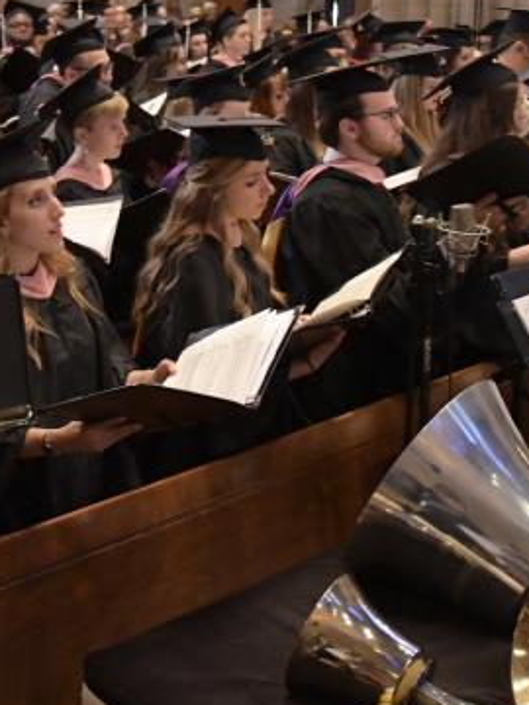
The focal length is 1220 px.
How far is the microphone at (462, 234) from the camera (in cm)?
284.6
